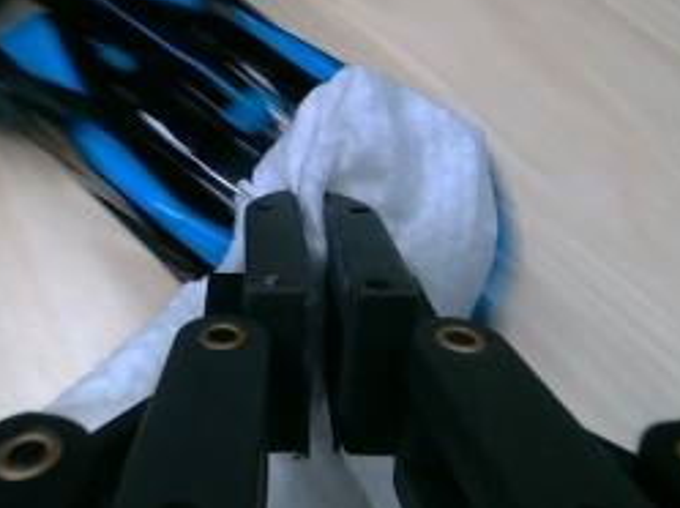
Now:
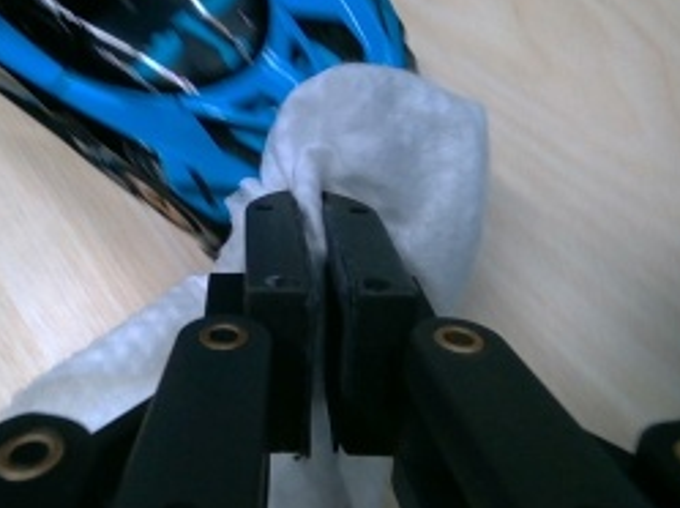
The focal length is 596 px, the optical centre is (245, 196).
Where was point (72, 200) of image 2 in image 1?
hidden
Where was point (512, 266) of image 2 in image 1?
hidden
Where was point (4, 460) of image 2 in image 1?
on the gripper
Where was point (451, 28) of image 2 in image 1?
[556, 199]
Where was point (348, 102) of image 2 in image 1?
moved
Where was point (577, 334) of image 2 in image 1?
out of view
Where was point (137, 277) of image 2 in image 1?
hidden
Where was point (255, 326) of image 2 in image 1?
on the gripper
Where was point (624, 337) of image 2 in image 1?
out of view
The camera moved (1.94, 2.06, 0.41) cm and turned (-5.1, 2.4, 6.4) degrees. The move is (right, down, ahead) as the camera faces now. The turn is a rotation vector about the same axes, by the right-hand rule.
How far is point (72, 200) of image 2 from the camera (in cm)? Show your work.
Same point in image 1: hidden, so can't triangulate
Depth by eye ≈ 13.8 cm
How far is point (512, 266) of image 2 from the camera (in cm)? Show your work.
Same point in image 1: hidden, so can't triangulate
Depth by eye ≈ 11.7 cm
